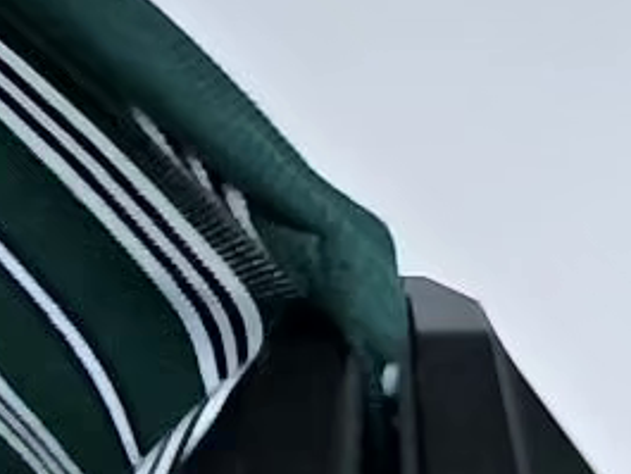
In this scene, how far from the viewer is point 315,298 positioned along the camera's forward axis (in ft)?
0.24

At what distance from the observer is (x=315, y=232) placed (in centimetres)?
8.2

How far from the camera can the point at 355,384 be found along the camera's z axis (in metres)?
0.07

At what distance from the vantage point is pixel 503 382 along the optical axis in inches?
2.70
